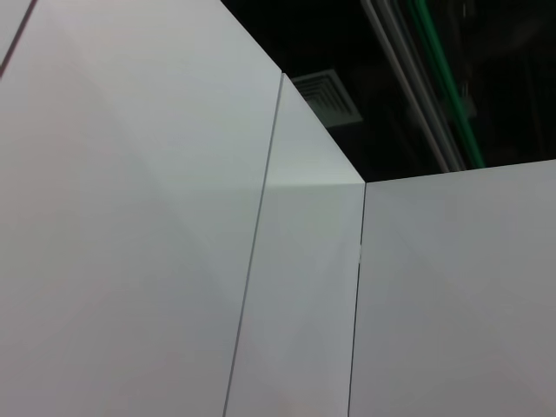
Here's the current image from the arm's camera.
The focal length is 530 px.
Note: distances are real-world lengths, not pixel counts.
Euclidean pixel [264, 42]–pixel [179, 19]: 2.11 meters
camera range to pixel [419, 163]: 3.35 meters
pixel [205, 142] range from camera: 0.71 meters
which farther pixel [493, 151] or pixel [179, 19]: Pixel [493, 151]
